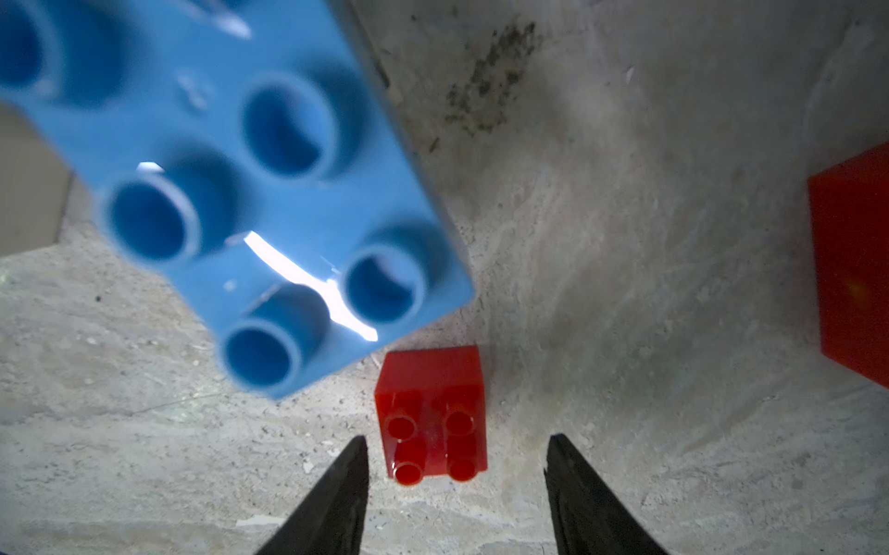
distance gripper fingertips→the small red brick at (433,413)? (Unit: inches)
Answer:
0.7 inches
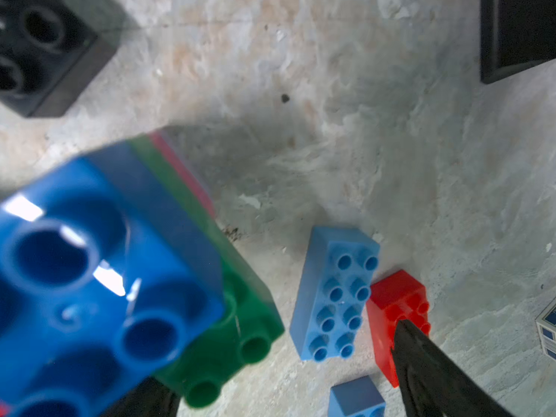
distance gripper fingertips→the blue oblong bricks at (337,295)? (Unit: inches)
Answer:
1.5 inches
